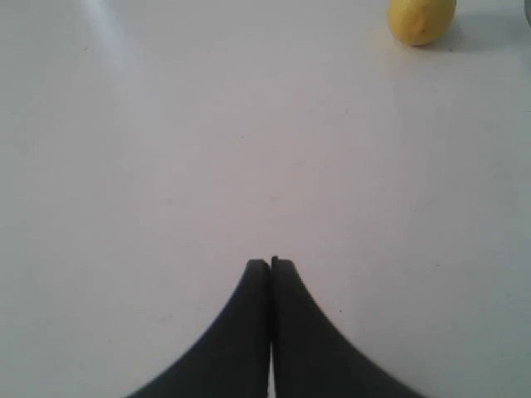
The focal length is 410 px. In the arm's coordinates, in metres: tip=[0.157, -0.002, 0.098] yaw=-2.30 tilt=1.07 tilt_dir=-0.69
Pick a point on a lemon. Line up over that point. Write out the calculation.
Lemon: at (422, 18)
Spot straight below the gripper: (281, 386)
Gap right in the picture ~ 0.125 m
Gap up in the picture ~ 0.268 m
Picture right, in the arm's axes = (cos(yaw), sin(yaw)) = (cos(-2.30), sin(-2.30)) = (-0.666, -0.746)
Picture up, in the arm's axes = (-sin(yaw), cos(yaw)) = (0.746, -0.666)
Move = gap right * picture right + gap up * picture up = 0.125 * (-0.666, -0.746) + 0.268 * (0.746, -0.666) = (0.117, -0.272) m
Target = tip + move = (0.157, -0.002) + (0.117, -0.272) = (0.274, -0.274) m
Length of the move = sqrt(0.117**2 + (-0.272)**2) = 0.296 m
Lined up to begin with (within 0.02 m)? 0.296 >= 0.02, so no
